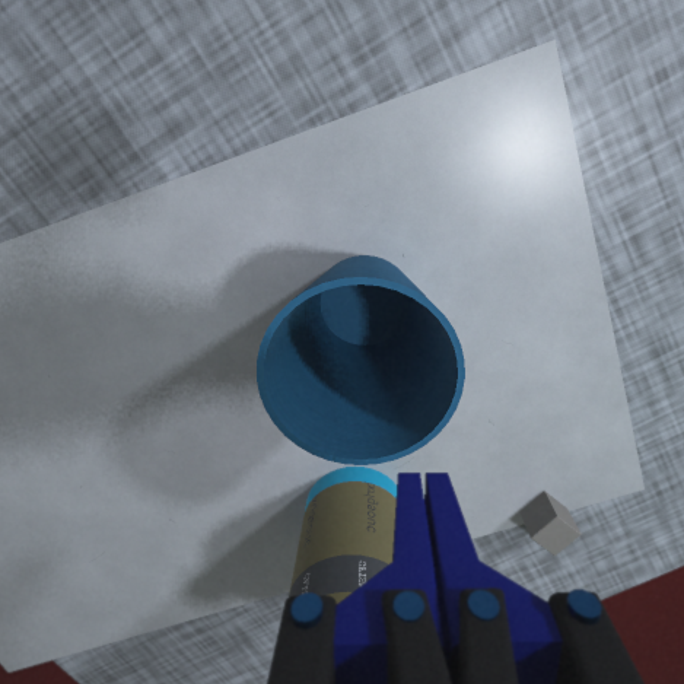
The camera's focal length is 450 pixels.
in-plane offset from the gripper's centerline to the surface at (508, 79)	right 0.061 meters; up 0.119 meters
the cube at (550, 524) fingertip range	0.247 meters
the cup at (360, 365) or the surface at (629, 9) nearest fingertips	the cup at (360, 365)
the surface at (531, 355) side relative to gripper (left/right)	right
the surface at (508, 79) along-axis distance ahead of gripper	0.179 meters
